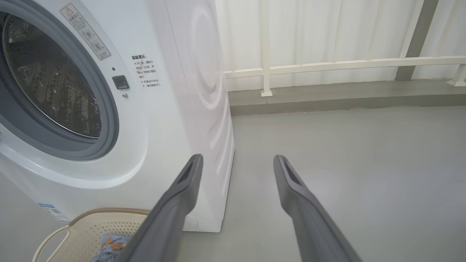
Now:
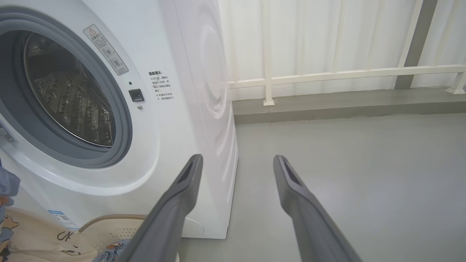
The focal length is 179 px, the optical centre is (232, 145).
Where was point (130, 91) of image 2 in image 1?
[114, 78]
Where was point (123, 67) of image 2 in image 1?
[105, 51]
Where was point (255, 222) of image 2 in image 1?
[250, 215]
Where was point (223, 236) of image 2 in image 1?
[218, 230]
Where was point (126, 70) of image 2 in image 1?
[108, 54]
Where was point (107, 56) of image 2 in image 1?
[88, 39]
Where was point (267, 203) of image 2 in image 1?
[262, 196]
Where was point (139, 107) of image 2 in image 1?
[125, 96]
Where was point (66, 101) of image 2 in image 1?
[54, 90]
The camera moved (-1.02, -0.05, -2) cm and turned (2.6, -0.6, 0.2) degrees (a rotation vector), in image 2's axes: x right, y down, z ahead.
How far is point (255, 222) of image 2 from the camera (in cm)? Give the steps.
In image 1: (250, 215)
Lens distortion: small
Without the rotation = (250, 215) rotated by (-2.6, 0.6, -0.2) degrees = (253, 225)
Parallax in y = 225 − 222 = 3 px, too small to triangulate
Depth ≈ 59.1 cm
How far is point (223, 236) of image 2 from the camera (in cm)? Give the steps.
In image 1: (218, 230)
Lens distortion: small
Without the rotation = (218, 230) rotated by (-2.6, 0.6, -0.2) degrees = (220, 240)
Parallax in y = 240 − 236 = 4 px, too small to triangulate
Depth ≈ 53.0 cm
